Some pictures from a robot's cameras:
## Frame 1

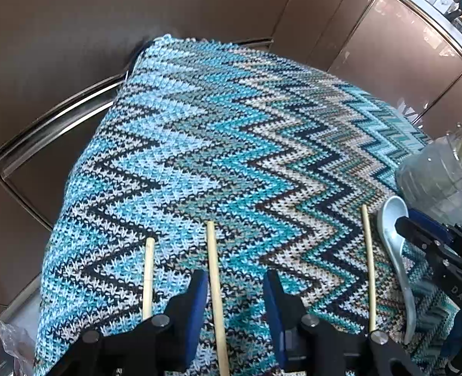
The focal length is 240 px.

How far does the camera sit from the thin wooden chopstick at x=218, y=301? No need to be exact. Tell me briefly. 13 cm or so.
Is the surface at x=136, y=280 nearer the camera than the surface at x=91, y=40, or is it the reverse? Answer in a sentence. I'd say the surface at x=136, y=280.
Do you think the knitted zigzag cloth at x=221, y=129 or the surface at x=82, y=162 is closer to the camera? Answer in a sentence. I'd say the surface at x=82, y=162.
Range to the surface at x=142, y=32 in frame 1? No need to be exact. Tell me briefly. Close to 24 cm.
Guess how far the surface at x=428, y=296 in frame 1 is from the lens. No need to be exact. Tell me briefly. Estimated at 17 cm.
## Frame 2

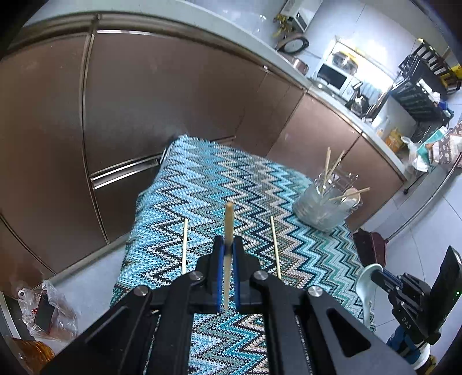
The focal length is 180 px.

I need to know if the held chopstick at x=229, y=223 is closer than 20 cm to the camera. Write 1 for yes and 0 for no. 1
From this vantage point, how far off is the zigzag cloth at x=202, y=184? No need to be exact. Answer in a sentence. The depth is 38 cm.
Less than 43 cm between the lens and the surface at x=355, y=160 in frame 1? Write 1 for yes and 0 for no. 1
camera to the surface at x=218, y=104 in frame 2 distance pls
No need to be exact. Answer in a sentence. Its depth is about 49 cm.
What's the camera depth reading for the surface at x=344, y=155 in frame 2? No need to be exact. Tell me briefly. Depth: 95 cm.
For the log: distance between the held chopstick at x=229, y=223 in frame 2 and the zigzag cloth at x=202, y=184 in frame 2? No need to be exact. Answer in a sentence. The distance is about 26 cm.
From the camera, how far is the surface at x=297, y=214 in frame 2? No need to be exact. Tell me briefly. Around 42 cm.
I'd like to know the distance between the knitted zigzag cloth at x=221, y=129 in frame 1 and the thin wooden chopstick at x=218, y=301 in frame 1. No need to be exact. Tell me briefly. Best guess: 14 cm.
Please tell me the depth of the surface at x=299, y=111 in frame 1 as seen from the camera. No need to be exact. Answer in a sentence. The depth is 25 cm.
